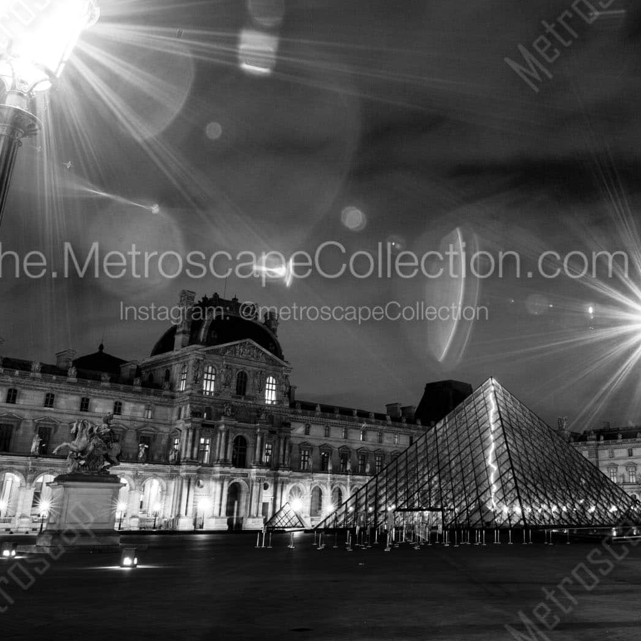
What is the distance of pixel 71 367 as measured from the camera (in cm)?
5271

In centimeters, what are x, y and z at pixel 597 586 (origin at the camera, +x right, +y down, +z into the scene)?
(629, 604, 1558)

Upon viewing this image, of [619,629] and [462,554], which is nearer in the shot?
[619,629]

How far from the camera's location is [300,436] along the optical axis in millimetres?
65354

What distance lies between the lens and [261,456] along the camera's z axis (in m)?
59.1

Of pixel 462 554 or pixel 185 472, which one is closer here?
pixel 462 554

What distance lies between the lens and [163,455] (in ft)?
183

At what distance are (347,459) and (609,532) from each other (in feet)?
100

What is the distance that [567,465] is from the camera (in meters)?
43.8

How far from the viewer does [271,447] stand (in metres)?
60.6

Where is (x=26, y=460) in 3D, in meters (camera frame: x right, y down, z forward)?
(-20.50, 9.79, 46.46)

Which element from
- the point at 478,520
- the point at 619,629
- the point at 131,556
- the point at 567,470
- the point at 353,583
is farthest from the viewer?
the point at 567,470

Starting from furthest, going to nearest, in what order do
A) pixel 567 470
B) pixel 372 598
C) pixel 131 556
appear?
1. pixel 567 470
2. pixel 131 556
3. pixel 372 598

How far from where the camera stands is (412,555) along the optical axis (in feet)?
84.3

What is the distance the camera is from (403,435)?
244 feet

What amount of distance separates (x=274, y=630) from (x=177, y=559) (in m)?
14.0

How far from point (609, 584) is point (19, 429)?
141 ft

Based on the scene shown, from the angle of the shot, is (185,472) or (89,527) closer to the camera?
(89,527)

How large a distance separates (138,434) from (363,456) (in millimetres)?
24739

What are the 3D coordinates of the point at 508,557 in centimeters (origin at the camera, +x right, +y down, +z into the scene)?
(694, 879, 2531)

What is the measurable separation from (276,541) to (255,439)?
72.5 feet

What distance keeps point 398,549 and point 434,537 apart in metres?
8.26

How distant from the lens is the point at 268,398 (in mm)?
61677
